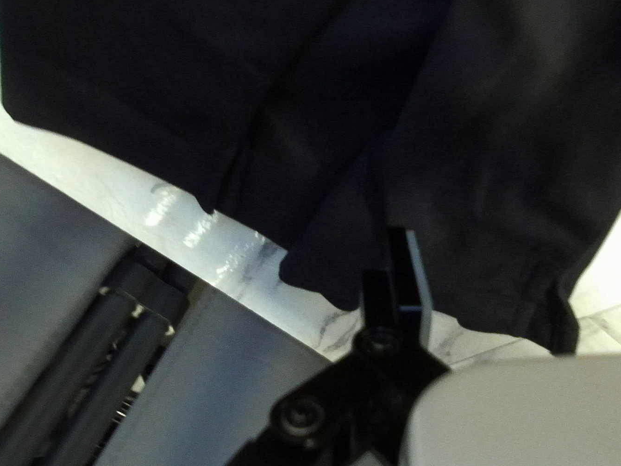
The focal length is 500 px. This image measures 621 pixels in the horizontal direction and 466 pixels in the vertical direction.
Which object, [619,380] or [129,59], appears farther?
[129,59]

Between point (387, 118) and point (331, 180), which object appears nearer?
point (387, 118)

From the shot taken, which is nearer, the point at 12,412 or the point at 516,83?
the point at 516,83

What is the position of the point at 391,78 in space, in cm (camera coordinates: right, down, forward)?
(2.5, -4.8, 16.0)

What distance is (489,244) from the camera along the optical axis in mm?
181

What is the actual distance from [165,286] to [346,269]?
5.41 inches

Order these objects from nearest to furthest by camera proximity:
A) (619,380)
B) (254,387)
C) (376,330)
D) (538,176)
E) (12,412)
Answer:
(619,380), (376,330), (538,176), (12,412), (254,387)

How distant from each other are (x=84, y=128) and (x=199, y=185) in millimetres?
52

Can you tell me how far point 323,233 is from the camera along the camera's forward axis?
20.2 cm

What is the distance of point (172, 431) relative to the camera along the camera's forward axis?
0.288 m

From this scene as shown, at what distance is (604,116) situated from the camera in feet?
0.444

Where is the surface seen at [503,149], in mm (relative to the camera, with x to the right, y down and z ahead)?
(60, -26, 154)

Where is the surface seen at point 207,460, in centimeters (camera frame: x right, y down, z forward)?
(-5.8, 13.0, 28.9)

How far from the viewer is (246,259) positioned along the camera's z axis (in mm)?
275

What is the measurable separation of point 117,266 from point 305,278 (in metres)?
0.136

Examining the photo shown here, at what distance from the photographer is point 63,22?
18.7cm

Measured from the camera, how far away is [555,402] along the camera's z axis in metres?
0.071

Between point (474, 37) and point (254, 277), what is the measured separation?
186mm

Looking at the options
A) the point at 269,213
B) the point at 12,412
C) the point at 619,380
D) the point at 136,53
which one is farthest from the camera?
the point at 12,412

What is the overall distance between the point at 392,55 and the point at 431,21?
0.62 inches

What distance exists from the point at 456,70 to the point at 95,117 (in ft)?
0.486

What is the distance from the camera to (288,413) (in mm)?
95

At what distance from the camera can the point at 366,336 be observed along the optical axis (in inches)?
4.21
